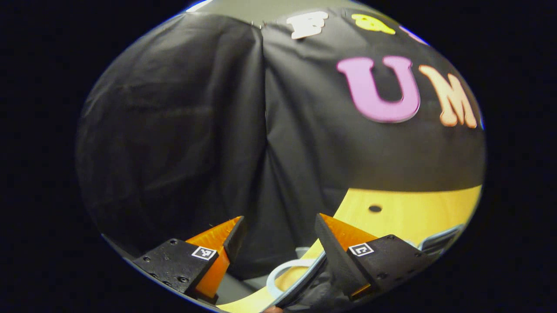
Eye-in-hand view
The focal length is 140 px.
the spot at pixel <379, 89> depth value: 31.3 centimetres
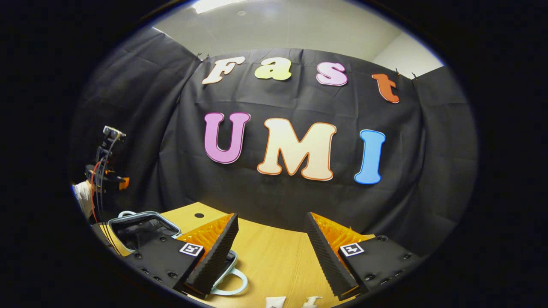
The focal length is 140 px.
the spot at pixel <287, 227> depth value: 67.2 centimetres
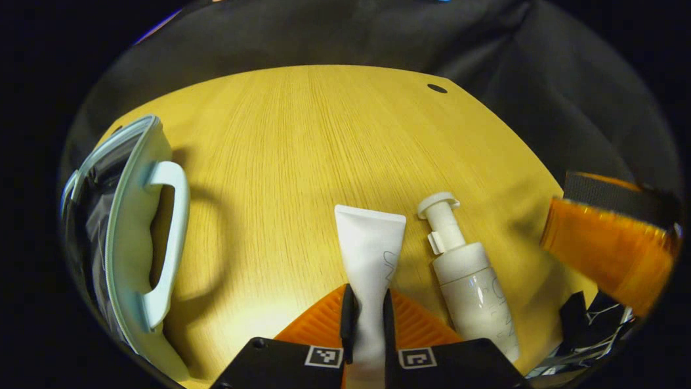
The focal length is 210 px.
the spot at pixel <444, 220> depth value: 14.7 centimetres
